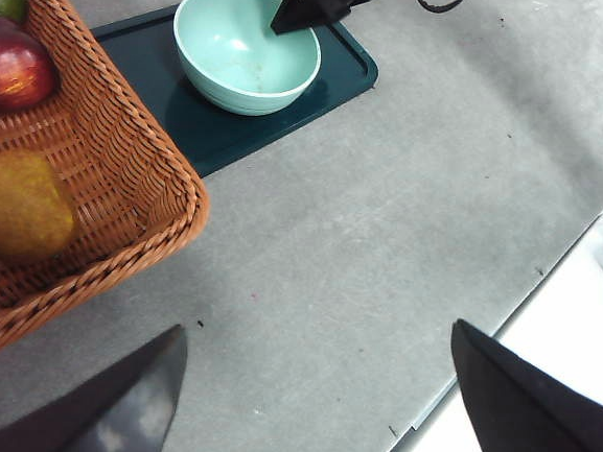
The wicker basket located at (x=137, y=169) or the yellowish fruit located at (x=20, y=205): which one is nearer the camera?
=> the yellowish fruit
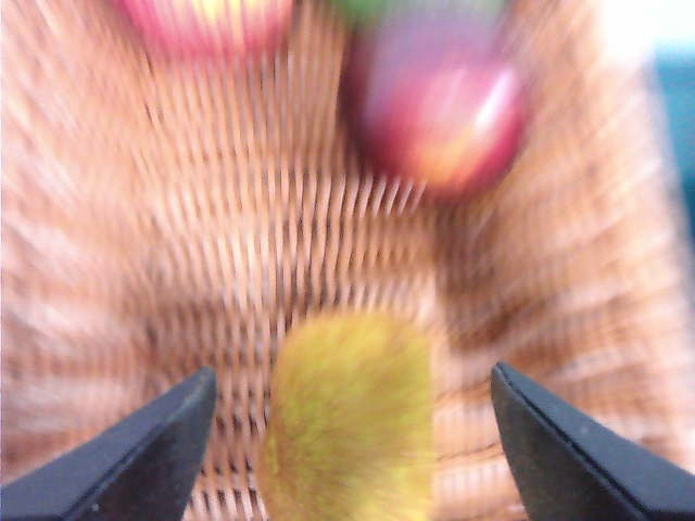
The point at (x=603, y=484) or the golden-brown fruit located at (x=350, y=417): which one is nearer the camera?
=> the point at (x=603, y=484)
